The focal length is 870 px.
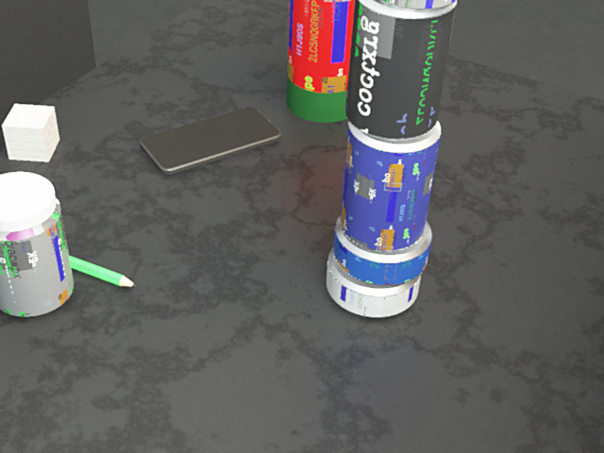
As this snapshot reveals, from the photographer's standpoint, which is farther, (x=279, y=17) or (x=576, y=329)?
(x=279, y=17)

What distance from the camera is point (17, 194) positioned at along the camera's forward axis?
71.6 cm

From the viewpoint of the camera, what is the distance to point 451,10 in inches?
24.45

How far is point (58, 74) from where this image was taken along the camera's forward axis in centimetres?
147.0

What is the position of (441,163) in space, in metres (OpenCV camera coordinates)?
(0.154, -0.070, 0.969)

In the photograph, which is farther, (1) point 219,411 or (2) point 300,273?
(2) point 300,273

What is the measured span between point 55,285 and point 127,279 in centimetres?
6.9

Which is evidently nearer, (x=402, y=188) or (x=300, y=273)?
(x=402, y=188)

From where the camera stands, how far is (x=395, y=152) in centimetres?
67.3

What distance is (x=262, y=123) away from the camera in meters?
1.003

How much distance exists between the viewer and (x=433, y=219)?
0.892 metres

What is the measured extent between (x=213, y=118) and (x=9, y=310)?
1.157 ft

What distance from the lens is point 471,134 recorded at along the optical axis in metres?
1.016

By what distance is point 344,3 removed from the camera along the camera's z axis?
3.053 ft

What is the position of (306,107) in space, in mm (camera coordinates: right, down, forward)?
(5, -139, 1016)

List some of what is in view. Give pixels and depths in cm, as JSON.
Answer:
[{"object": "block", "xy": [31, 132], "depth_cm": 91.9}, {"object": "can", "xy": [387, 189], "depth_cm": 69.7}, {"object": "phone", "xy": [209, 140], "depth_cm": 97.2}]

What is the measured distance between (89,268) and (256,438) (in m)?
0.239

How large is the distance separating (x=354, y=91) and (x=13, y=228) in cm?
29.2
